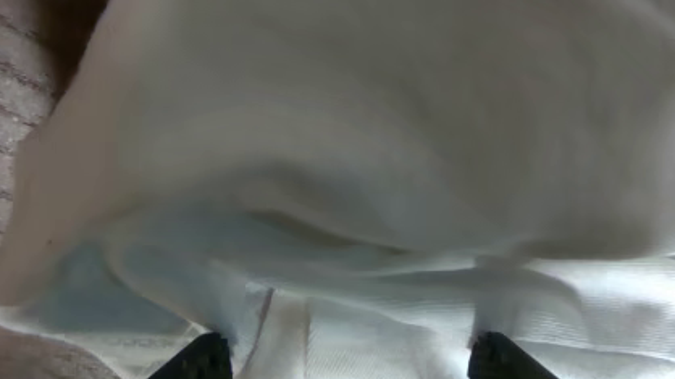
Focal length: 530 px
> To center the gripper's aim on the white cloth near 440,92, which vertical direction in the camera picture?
up
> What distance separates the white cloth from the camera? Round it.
about 0.09 m
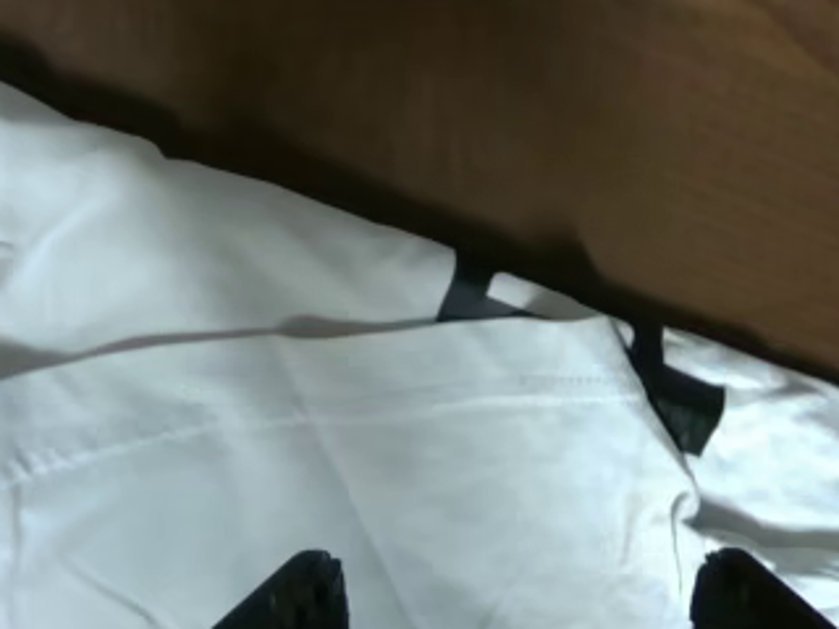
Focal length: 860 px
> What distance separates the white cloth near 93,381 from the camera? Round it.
about 0.19 m
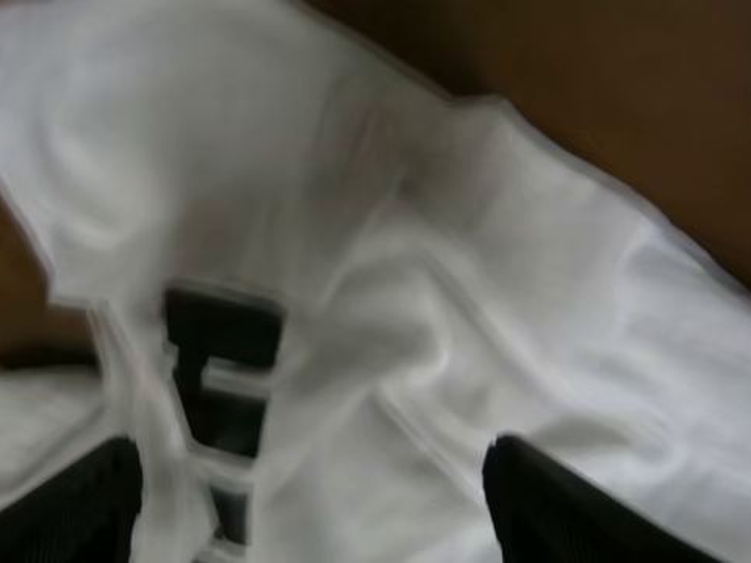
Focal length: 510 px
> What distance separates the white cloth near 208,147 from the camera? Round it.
about 0.21 m
